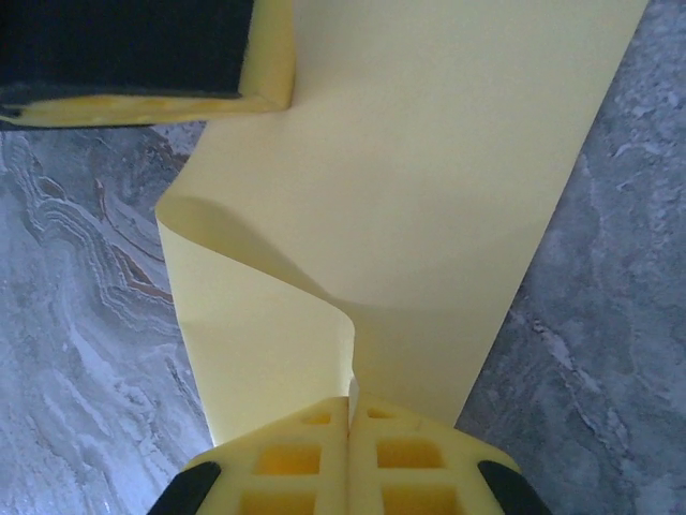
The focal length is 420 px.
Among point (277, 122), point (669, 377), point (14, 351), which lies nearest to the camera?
point (669, 377)

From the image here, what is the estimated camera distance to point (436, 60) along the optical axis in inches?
4.05

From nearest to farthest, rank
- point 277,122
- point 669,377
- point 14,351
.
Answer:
point 669,377, point 277,122, point 14,351

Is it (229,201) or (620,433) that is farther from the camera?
(229,201)

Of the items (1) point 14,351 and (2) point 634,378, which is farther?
(1) point 14,351

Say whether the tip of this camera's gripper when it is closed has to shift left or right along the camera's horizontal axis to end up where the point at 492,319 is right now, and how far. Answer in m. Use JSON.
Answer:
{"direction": "right", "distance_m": 0.032}

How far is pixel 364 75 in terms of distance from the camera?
0.110m

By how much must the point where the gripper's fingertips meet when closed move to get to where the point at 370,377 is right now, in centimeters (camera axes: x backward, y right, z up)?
(-0.9, 0.5, 0.6)

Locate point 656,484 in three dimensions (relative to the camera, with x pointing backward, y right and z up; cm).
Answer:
(-8.0, 6.0, -4.4)

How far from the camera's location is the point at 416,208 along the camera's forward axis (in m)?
0.101

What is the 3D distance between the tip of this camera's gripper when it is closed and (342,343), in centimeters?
1.9

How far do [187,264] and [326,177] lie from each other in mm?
50

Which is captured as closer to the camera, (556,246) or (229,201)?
(556,246)

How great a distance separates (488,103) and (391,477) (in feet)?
0.270

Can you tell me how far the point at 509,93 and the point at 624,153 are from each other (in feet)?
0.091

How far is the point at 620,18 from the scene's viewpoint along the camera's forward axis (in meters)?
0.089

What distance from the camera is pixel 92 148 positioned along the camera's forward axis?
0.145 m

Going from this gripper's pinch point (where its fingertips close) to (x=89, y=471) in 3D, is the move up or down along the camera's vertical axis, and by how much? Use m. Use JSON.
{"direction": "down", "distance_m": 0.033}

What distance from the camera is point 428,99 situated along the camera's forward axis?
0.103 m

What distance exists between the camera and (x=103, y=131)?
144 mm

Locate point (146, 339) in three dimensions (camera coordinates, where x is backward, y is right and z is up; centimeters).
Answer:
(-12.9, -6.1, -2.5)

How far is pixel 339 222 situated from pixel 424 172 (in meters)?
0.025

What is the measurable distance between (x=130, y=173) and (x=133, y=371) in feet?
0.210

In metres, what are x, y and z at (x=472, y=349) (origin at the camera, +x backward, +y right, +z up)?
(-0.094, 0.029, -0.021)

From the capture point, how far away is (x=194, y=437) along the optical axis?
0.120 meters

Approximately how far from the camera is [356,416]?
78mm

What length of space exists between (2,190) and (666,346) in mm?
216
